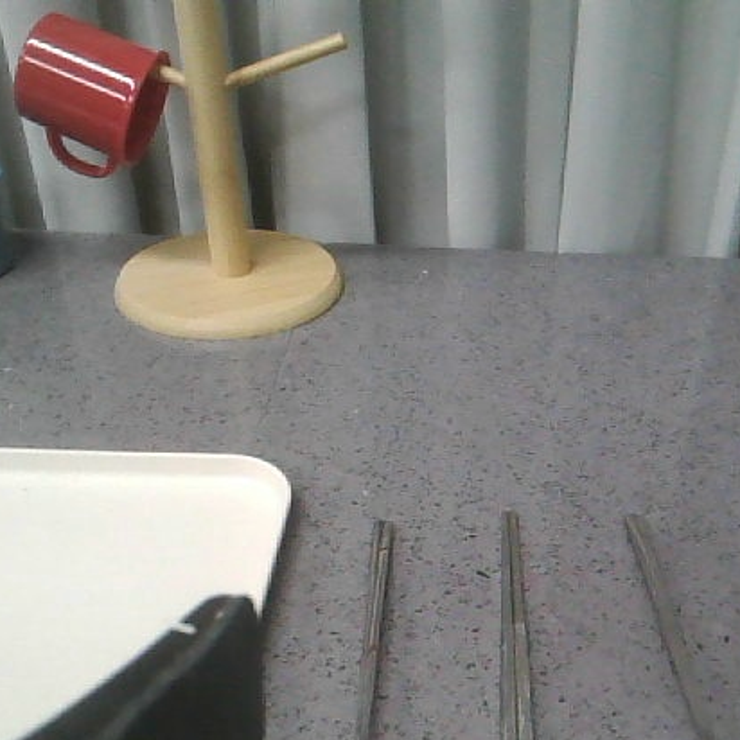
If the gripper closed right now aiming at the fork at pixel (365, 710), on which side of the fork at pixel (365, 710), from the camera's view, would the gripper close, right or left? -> Right
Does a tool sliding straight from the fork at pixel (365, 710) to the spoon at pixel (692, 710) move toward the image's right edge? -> Yes
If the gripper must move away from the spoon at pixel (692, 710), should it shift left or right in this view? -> Left
